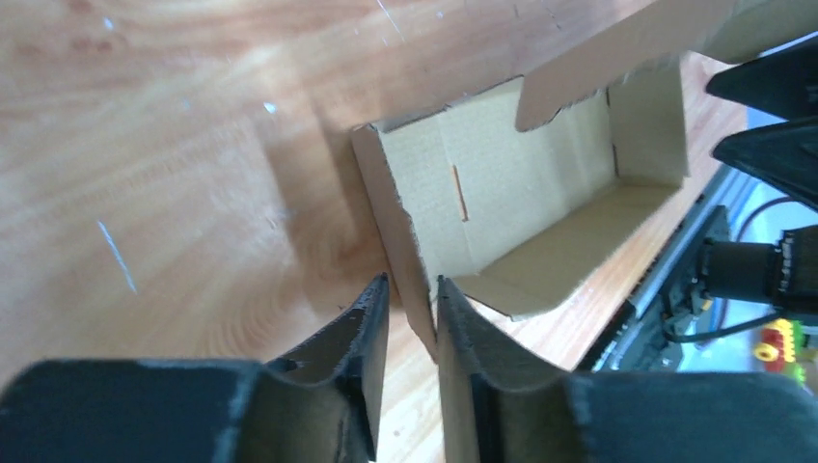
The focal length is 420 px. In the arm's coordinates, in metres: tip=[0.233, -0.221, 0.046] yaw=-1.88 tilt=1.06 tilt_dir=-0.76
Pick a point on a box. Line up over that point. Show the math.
Box: pixel (518, 177)
Going straight down, the gripper lands at: (388, 280)
Offset right in the image ≈ 0.109 m
Offset up in the image ≈ 0.054 m
Image right, in the arm's axes = (cos(yaw), sin(yaw)) = (cos(-1.88), sin(-1.88)) = (-0.304, -0.953)
Image up, in the arm's axes = (-sin(yaw), cos(yaw)) = (0.953, -0.304)
Move = offset right · image right + offset up · image up = 0.109 · (-0.304, -0.953) + 0.054 · (0.953, -0.304) = (0.018, -0.120) m
New position = tip + move = (0.233, -0.221) + (0.018, -0.120) = (0.251, -0.341) m
Length of the move = √(0.018² + (-0.120)²) = 0.121 m
Lined up to begin with (within 0.02 m)? 0.121 ≥ 0.02, so no
